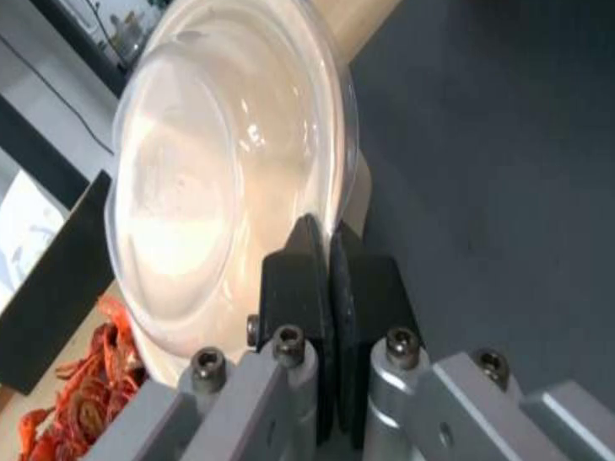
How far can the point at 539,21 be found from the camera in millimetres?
200

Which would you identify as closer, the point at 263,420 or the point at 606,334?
the point at 263,420

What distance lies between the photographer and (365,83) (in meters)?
0.299

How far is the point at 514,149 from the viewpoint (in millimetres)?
176

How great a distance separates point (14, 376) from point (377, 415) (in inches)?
23.66

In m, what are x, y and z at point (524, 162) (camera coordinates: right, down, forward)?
(0.087, -0.021, 0.169)

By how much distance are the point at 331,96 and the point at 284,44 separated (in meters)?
0.029

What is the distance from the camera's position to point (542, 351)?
0.132m

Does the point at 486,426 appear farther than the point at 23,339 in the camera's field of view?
No

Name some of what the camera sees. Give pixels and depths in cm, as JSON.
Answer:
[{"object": "bowl", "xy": [219, 159], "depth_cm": 16.6}]

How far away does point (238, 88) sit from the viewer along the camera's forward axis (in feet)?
0.542

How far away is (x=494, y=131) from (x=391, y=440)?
0.436 ft

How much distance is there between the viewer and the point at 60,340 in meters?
0.526

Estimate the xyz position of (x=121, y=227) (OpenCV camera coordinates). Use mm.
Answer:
(-89, -1, 192)

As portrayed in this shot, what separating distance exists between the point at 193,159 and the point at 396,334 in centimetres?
11.2

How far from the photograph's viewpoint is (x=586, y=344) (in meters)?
0.125

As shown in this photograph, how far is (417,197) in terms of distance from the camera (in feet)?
0.677

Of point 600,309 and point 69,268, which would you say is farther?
point 69,268
